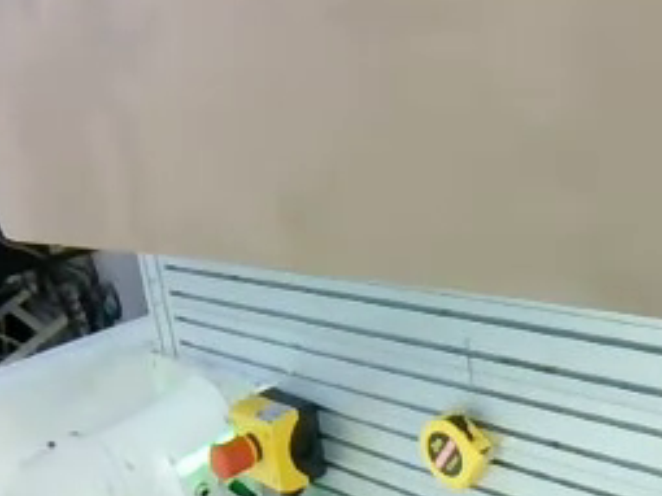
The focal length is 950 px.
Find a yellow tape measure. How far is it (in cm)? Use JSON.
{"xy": [458, 447], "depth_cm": 75.1}
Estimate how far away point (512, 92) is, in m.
0.440
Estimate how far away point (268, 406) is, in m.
0.902
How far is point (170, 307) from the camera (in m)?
1.045
